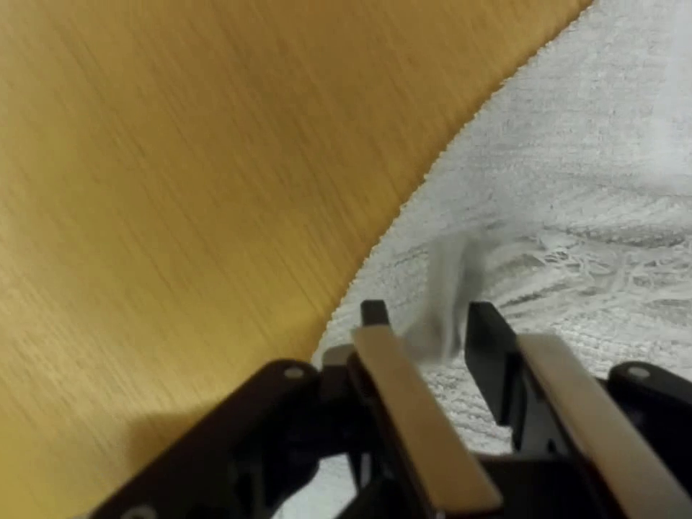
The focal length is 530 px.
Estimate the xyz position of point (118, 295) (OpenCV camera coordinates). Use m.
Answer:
(-0.108, 0.017, 0.249)

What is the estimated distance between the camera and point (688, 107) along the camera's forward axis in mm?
216

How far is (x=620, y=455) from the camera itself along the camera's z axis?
0.088 meters

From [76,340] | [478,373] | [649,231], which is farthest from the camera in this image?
[76,340]

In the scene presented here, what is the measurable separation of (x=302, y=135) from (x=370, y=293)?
76 mm

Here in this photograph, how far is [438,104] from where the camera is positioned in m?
0.225

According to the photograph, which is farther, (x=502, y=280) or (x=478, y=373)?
(x=502, y=280)

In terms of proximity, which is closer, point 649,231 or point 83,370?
point 649,231

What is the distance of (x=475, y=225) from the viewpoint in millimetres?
230

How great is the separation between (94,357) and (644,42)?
279mm

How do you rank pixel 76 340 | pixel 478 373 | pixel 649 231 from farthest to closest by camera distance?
pixel 76 340 > pixel 649 231 > pixel 478 373

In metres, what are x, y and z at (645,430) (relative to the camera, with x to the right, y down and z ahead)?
(0.065, 0.037, 0.117)

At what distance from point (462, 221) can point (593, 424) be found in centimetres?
14.1

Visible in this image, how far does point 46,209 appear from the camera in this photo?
0.794 ft

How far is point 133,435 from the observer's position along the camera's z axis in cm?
26.4

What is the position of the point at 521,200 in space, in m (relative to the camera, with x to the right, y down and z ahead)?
(0.074, -0.025, 0.227)

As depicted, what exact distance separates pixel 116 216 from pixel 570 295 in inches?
8.12

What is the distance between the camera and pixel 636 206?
0.223 meters

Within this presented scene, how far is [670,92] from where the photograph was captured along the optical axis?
21.6 centimetres

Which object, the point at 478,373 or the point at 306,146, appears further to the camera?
the point at 306,146

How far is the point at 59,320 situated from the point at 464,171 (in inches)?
7.97

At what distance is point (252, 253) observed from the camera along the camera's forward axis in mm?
241

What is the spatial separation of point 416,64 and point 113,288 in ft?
0.561
